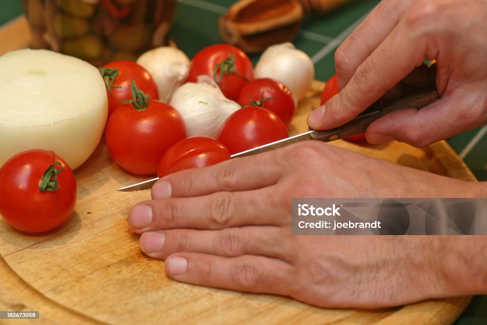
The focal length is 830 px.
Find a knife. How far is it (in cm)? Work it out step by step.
Position in the image: (331, 132)
Edge pixels: (122, 191), (439, 96)
Size in pixels = √((439 − 122)² + (191 − 96)²) = 331 px
Real size ≈ 17.8 cm
Distance from the camera = focal length × real size ÷ size in pixels = 830 × 17.8 ÷ 331 = 44.6 cm
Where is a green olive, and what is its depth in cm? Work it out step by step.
Position in the image: (83, 47)
Edge pixels: (61, 47), (103, 47)
Size in pixels = 103 − 61 = 42 px
Real size ≈ 2.8 cm
Distance from the camera = focal length × real size ÷ size in pixels = 830 × 2.8 ÷ 42 = 55.3 cm
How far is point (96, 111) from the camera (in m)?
0.46
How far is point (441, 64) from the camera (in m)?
0.43
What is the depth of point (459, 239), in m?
0.38
